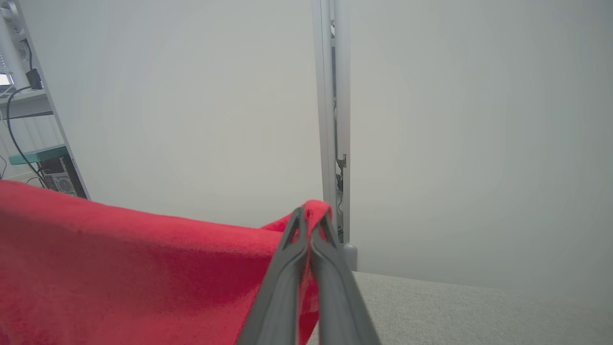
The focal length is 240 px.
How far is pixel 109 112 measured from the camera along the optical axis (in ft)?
2.47

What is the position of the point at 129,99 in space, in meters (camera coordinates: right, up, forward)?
(-0.537, 0.278, 0.709)

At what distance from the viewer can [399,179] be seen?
0.54m

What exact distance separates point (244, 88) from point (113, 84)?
46.3 centimetres

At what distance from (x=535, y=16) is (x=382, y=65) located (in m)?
0.26

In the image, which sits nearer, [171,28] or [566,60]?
[566,60]

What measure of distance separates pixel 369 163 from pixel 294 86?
0.818 ft

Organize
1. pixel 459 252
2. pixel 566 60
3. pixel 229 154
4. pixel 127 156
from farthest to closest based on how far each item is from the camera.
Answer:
pixel 127 156 > pixel 229 154 > pixel 459 252 > pixel 566 60

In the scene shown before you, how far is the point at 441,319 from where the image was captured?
273mm

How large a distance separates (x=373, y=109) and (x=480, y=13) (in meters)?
0.24

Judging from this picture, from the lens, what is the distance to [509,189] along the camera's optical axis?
1.561ft

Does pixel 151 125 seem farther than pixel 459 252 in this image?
Yes

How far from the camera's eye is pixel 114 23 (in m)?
0.64

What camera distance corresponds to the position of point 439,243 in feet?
1.83

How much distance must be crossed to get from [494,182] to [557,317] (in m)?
0.29

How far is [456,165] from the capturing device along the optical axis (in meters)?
0.50

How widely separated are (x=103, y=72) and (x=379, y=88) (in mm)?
818

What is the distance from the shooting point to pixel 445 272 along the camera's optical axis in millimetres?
576

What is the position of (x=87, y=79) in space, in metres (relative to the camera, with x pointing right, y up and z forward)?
(-0.702, 0.360, 0.737)

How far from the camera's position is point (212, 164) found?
68.9cm

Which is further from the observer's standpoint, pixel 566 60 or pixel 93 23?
pixel 93 23

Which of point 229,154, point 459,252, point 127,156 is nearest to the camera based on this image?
point 459,252

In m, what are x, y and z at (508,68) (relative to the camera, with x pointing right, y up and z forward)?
(0.367, 0.223, 0.415)
